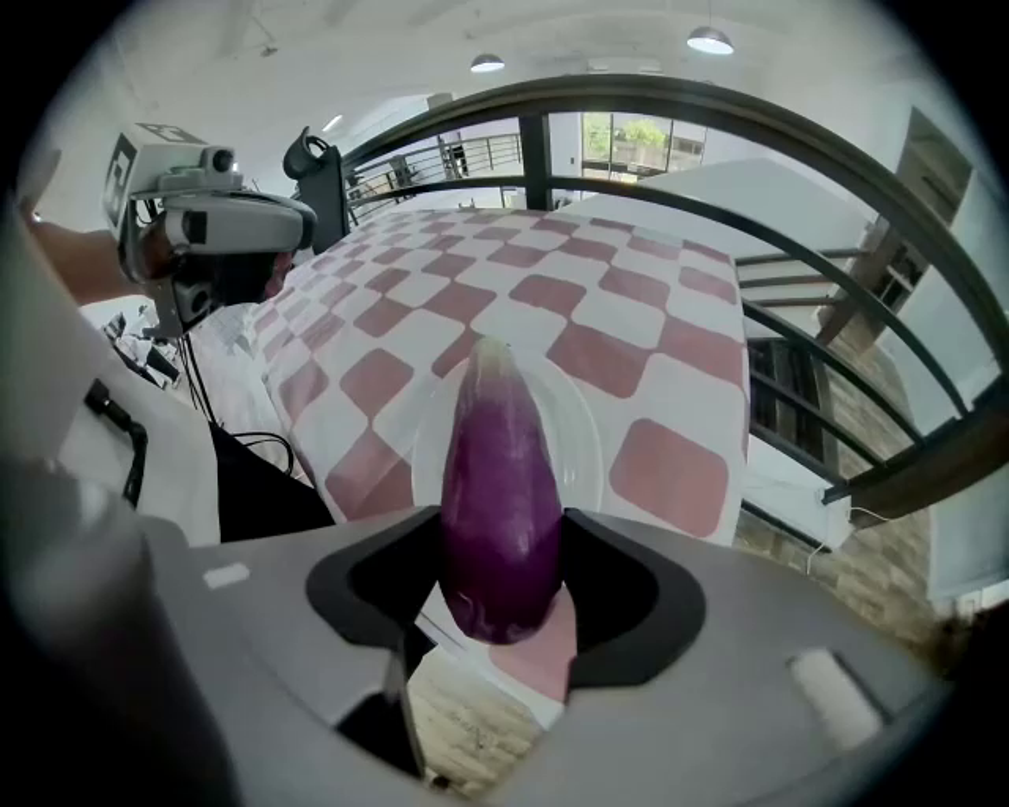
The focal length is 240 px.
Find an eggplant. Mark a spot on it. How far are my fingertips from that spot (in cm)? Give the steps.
Where the fingertips would meet: at (491, 509), depth ≈ 10.7 cm
Eggplant: at (498, 576), depth ≈ 7.5 cm
Forward = object depth - fingertip depth = 7.5 - 10.7 = -3.2 cm
Right of the fingertips ≈ 0.4 cm
Down from the fingertips ≈ 1.3 cm
Distance = √(forward² + right² + down²) = √((-3.2)² + 0.4² + 1.3²) = 3.5 cm
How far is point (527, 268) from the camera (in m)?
0.309
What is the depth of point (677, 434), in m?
0.158
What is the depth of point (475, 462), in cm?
9.5
